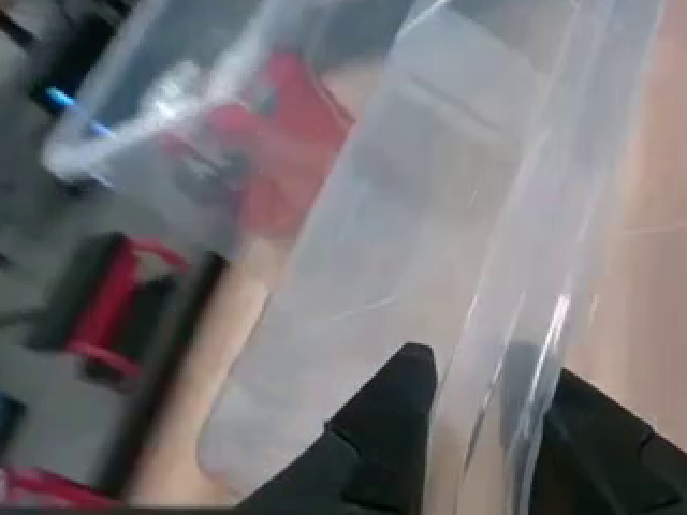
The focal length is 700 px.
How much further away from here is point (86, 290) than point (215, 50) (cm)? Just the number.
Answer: 142.4
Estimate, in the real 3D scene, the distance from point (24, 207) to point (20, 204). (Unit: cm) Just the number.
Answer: 2.3
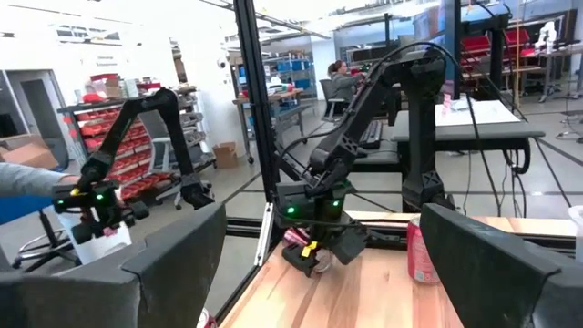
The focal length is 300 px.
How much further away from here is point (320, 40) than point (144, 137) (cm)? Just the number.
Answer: 161.4
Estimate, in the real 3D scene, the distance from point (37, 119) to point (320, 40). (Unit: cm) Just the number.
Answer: 414.5
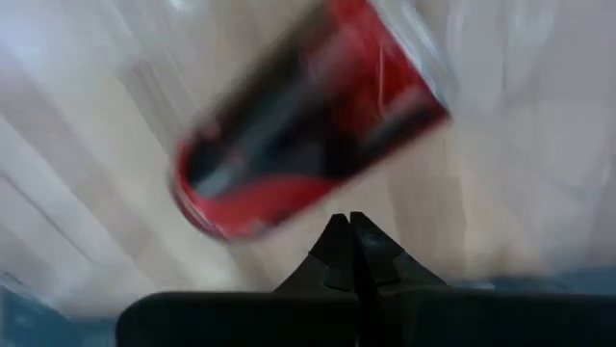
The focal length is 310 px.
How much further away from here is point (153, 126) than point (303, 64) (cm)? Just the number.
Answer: 4.0
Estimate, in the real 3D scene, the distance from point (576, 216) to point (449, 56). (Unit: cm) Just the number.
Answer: 12.8
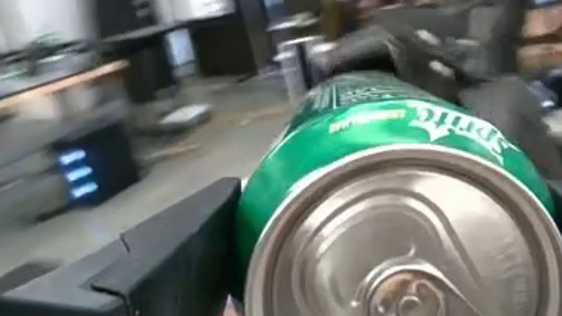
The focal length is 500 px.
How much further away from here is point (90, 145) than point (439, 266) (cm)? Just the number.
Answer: 329.9
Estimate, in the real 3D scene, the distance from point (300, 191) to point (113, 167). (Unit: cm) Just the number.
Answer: 355.3
